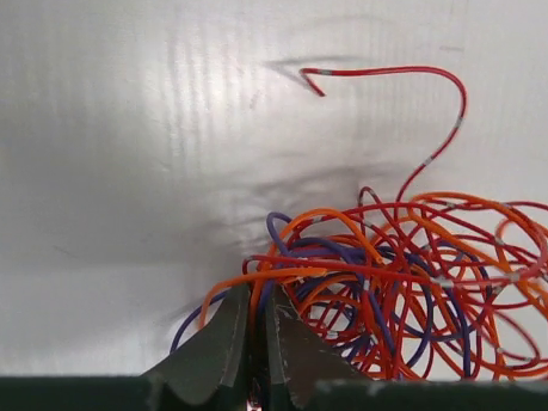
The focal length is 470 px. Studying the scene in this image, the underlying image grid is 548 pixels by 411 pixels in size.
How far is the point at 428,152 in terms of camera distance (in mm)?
172

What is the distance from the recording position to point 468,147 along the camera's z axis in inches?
7.04

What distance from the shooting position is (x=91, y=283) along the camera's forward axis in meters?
0.14

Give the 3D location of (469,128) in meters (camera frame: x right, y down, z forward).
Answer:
(0.072, -0.028, 0.177)

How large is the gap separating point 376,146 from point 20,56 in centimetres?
11.0

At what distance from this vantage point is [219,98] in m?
0.14

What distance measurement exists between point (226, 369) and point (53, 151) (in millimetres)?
81

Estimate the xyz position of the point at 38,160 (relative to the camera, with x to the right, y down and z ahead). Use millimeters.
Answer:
(-64, -12, 123)

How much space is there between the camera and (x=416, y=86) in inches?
6.41

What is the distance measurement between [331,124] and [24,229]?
0.321ft

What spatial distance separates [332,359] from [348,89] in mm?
96

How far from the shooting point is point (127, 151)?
131 millimetres

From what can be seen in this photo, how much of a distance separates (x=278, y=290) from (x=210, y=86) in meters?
0.06

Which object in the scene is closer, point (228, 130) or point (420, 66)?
point (228, 130)

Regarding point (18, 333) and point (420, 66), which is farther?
point (420, 66)

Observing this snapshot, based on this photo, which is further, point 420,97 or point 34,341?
point 420,97

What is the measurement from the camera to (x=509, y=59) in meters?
0.18

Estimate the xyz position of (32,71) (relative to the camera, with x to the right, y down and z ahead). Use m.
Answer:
(-0.062, -0.034, 0.117)

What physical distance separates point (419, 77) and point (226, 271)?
93 mm

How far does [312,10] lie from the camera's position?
142 mm

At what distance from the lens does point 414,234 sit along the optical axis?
0.16m
